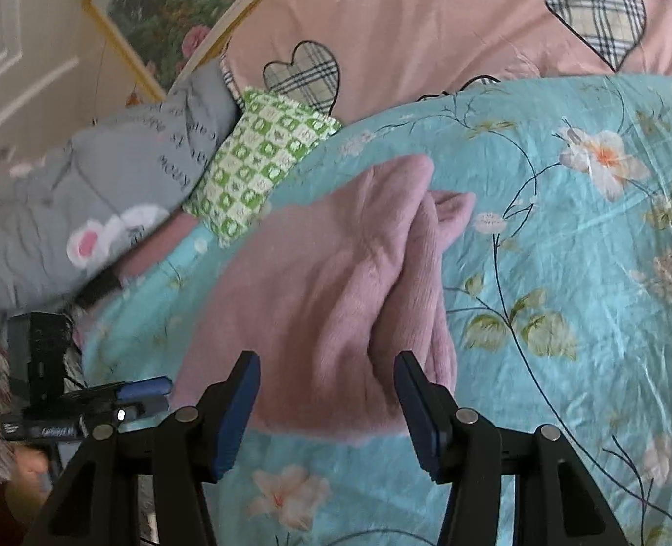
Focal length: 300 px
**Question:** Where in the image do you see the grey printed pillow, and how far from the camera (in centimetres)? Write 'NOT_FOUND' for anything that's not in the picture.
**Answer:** 99,186, 43 cm

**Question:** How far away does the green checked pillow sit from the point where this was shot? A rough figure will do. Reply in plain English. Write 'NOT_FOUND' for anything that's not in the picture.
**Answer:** Approximately 57 cm.

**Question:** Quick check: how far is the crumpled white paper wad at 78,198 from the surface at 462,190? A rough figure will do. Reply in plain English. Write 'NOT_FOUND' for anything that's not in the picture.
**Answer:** NOT_FOUND

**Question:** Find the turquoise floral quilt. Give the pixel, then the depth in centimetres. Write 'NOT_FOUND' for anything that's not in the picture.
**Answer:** 573,249, 18 cm

